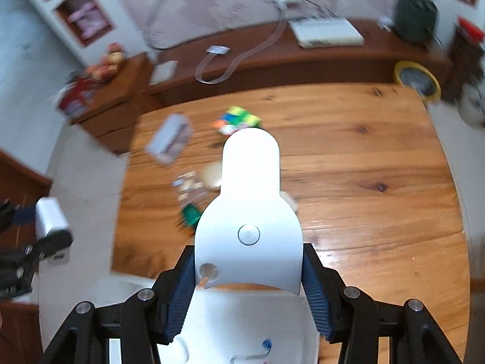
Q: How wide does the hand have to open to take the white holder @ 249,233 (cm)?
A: 4.1
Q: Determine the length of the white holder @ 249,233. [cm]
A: 7.6
